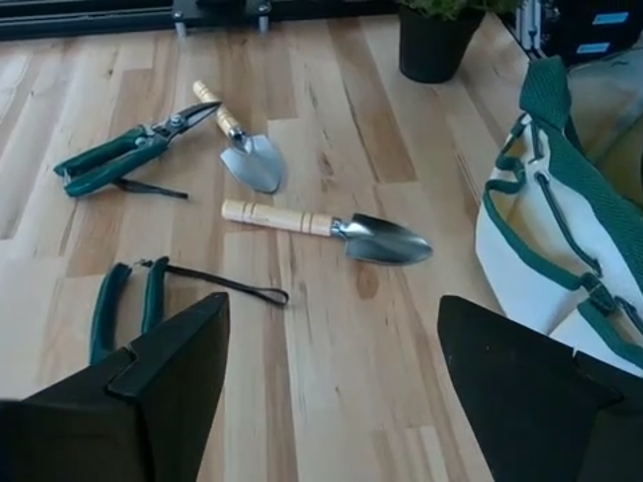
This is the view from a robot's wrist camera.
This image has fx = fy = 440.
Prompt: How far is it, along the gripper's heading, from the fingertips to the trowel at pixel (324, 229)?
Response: 0.245 m

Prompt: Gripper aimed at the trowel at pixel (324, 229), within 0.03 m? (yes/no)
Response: No

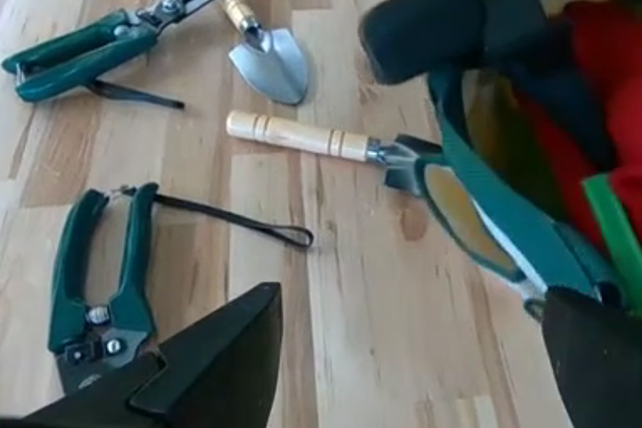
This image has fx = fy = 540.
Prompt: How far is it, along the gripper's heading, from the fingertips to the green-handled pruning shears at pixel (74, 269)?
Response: 0.171 m

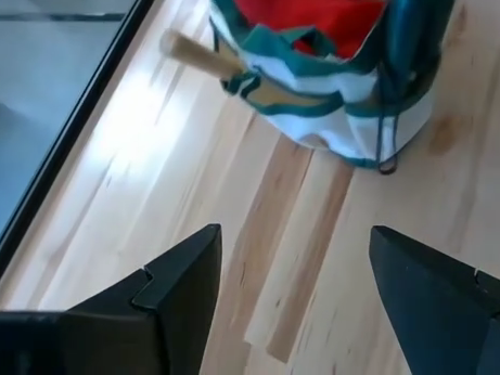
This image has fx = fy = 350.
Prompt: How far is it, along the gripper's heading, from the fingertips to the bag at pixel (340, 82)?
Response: 0.128 m

